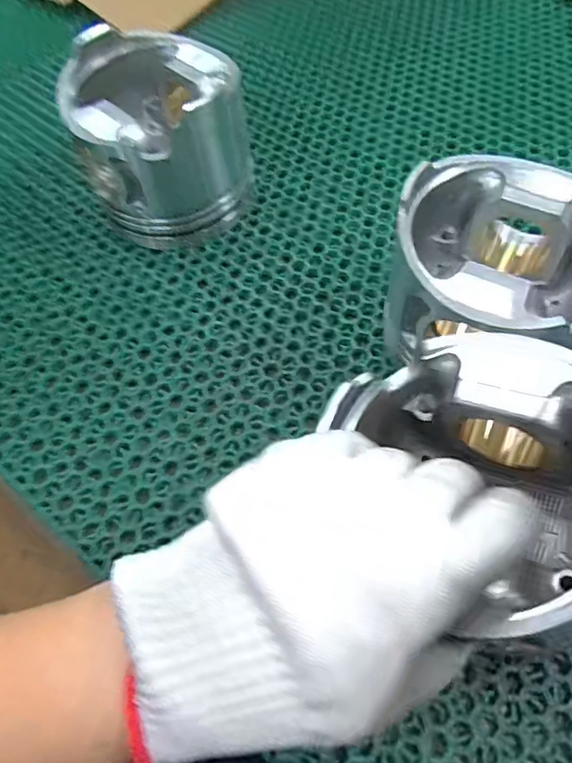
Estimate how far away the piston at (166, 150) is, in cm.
39.0
